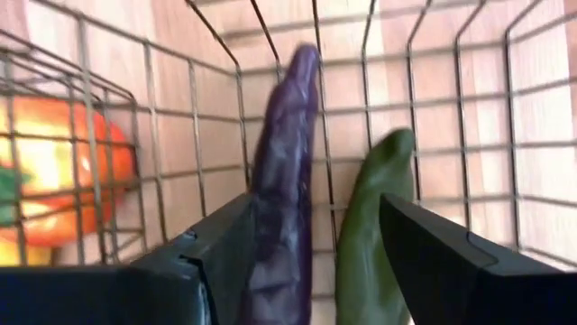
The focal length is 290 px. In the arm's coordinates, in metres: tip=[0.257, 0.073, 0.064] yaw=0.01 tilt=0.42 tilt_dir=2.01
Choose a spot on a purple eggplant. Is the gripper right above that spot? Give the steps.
Purple eggplant: pixel (285, 171)
Going straight down, the gripper lands at: (326, 195)
Offset right in the picture ≈ -0.018 m
Offset up in the picture ≈ 0.014 m
Picture right, in the arm's axes = (cos(yaw), sin(yaw)) = (cos(0.01), sin(0.01)) = (1.000, 0.010)
Picture up, in the arm's axes = (-sin(yaw), cos(yaw)) = (-0.010, 1.000)
Move = offset right × picture right + offset up × picture up = -0.018 × (1.000, 0.010) + 0.014 × (-0.010, 1.000) = (-0.018, 0.014) m
Goal = tip + move = (0.257, 0.073) + (-0.018, 0.014) = (0.239, 0.087) m
Length of the move = √((-0.018)² + 0.014²) = 0.023 m
Lined up (within 0.02 m)? 0.023 ≥ 0.02, so no
